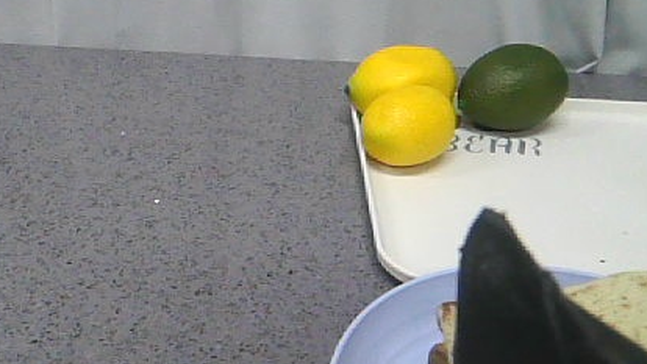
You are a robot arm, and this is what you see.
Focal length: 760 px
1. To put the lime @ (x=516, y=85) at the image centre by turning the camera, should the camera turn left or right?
right
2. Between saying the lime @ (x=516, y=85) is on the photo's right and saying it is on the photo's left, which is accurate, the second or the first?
the first
